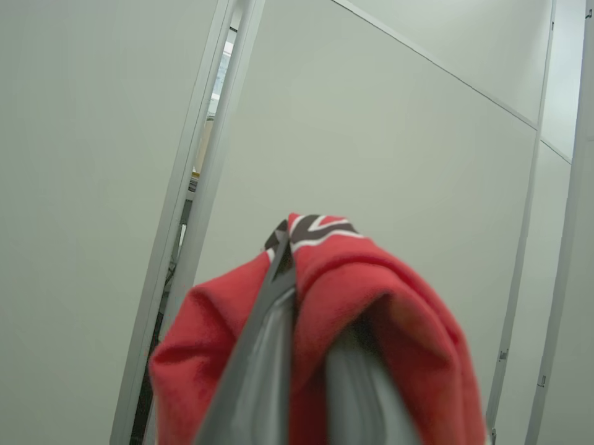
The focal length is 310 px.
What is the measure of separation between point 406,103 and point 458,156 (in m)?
0.23

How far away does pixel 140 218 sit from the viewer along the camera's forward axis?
0.50 meters

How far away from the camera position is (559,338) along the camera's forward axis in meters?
0.75

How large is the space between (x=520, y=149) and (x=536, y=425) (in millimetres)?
819

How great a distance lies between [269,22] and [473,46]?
0.59 metres

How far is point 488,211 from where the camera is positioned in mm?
902

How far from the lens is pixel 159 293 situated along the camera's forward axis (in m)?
0.52

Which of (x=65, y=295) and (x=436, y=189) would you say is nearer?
(x=65, y=295)

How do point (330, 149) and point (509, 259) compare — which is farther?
point (509, 259)

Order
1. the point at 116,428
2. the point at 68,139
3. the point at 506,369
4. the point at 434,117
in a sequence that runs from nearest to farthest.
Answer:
the point at 68,139 → the point at 116,428 → the point at 434,117 → the point at 506,369

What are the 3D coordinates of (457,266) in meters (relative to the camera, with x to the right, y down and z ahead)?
(0.466, 0.127, 0.858)

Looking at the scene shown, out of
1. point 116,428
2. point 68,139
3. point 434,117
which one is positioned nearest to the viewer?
point 68,139

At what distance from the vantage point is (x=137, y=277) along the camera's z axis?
0.50m

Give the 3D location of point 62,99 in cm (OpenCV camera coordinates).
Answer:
(-33.7, -17.7, 43.7)

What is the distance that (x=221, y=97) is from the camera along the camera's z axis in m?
0.53

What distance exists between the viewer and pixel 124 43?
46.4 centimetres

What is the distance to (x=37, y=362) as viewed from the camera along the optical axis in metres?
0.45

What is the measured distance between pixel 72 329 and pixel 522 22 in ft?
4.49

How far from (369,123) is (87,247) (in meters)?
0.58

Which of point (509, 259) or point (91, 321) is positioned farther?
point (509, 259)

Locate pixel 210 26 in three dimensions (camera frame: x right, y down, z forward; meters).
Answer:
(-0.148, -0.333, 0.512)

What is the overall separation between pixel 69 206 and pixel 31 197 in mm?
46

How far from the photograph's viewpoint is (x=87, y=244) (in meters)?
0.47
